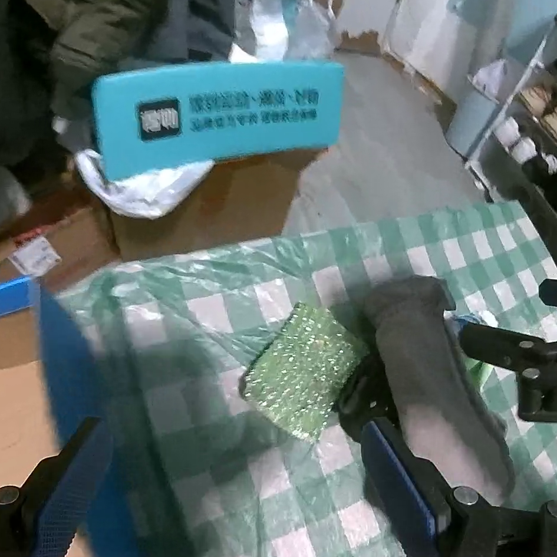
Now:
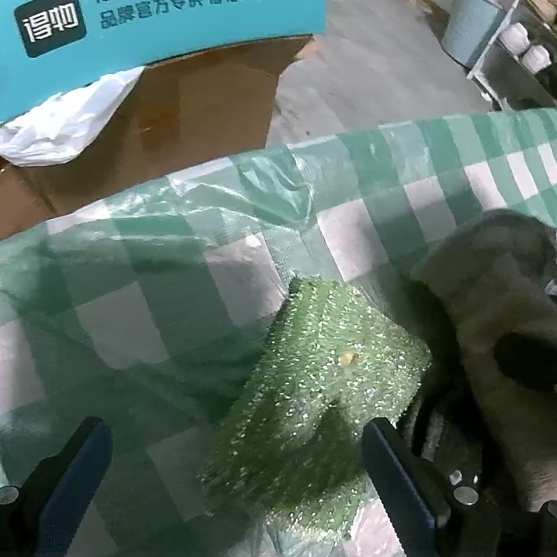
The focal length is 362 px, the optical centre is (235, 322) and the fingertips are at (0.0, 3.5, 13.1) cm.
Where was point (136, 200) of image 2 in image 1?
[222, 253]
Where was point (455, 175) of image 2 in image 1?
[399, 254]
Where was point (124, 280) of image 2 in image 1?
[213, 292]
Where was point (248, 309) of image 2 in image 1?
[272, 314]
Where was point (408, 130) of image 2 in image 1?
[370, 227]
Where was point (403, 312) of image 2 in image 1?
[354, 326]
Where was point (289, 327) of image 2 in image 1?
[293, 325]
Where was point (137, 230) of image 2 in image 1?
[223, 268]
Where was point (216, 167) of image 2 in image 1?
[264, 242]
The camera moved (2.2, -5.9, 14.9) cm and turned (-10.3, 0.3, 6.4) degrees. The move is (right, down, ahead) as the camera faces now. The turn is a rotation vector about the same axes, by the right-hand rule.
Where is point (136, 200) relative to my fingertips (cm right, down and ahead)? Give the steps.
Match in image 1: (222, 253)
Lens distortion: too large to triangulate
Depth by eye ≈ 14.8 cm
Right of the camera ≈ -4.3 cm
Down from the camera ≈ -5.3 cm
From the fingertips = (right, down, depth) - fingertips = (-4.3, -5.3, 14.8) - (0.0, 3.5, 13.1) = (-4.3, -8.8, 1.7) cm
Between the fingers? no
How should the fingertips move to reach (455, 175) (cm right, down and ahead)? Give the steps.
Match in image 1: (399, 254)
Lens distortion: too large to triangulate
Depth by eye ≈ 18.0 cm
Right of the camera ≈ 13.6 cm
Down from the camera ≈ -9.1 cm
From the fingertips = (right, down, depth) - fingertips = (13.6, -9.1, 18.0) - (0.0, 3.5, 13.1) = (13.6, -12.6, 4.9) cm
Between the fingers? no
